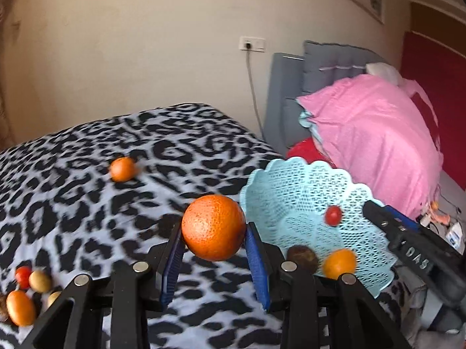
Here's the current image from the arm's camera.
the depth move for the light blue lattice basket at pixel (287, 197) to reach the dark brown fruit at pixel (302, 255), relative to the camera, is closer
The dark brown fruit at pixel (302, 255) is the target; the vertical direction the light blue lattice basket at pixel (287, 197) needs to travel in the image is down.
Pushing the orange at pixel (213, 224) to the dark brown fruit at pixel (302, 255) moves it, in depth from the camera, farther
